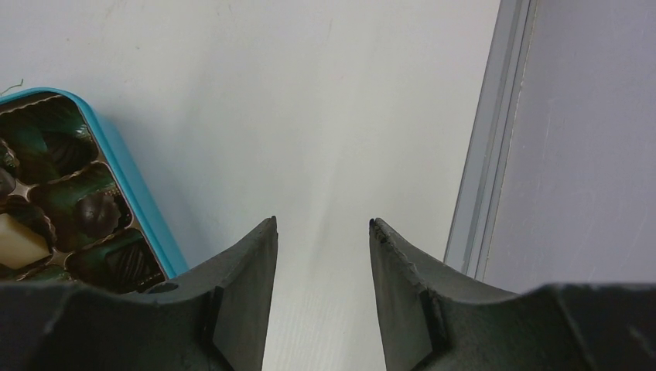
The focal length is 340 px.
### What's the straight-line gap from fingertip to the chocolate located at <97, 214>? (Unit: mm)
153 millimeters

